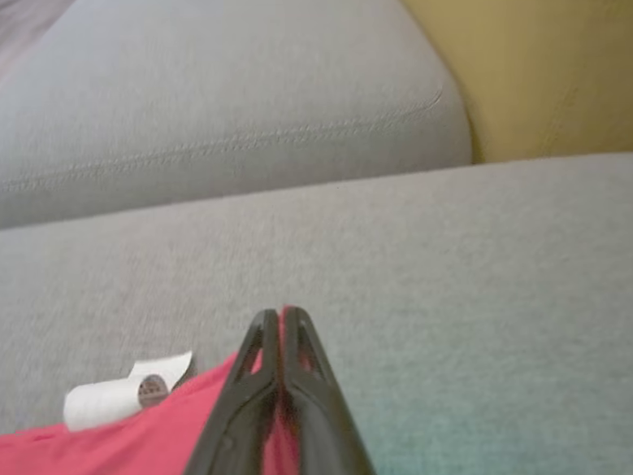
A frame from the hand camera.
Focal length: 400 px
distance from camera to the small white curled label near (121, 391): 13.5 cm.
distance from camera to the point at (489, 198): 23.5 cm.
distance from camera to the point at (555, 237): 20.1 cm.
